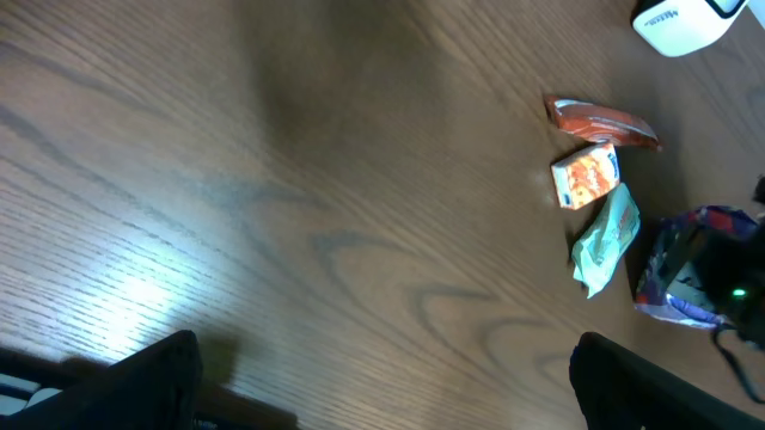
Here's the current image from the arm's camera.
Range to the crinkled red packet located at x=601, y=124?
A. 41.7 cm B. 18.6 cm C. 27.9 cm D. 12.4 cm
A
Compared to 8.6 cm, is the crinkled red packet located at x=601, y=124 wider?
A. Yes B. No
B
